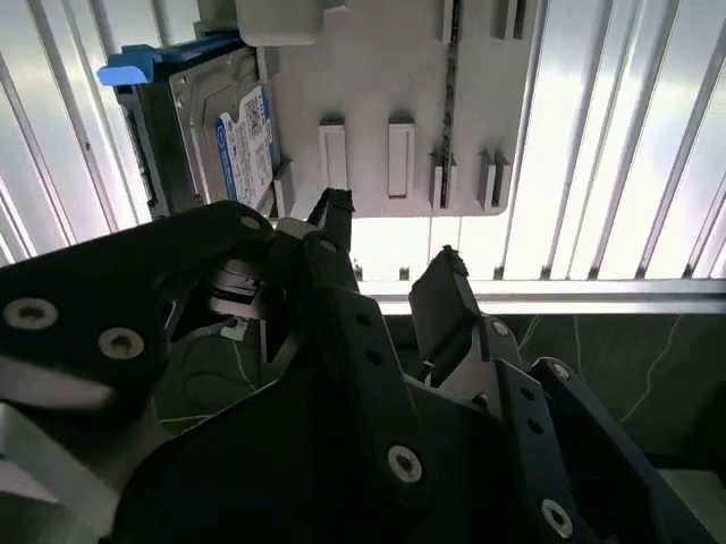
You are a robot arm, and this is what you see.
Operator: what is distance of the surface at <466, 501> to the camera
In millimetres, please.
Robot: Around 69 mm.
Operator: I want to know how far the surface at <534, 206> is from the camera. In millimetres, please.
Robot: It's roughly 348 mm from the lens.
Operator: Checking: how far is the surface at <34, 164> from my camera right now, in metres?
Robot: Roughly 0.340 m.
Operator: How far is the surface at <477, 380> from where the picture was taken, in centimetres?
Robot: About 10.3 cm from the camera.
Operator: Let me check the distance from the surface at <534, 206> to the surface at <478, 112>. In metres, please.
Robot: About 0.091 m, straight-line.
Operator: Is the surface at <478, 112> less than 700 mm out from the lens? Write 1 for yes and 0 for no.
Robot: 1
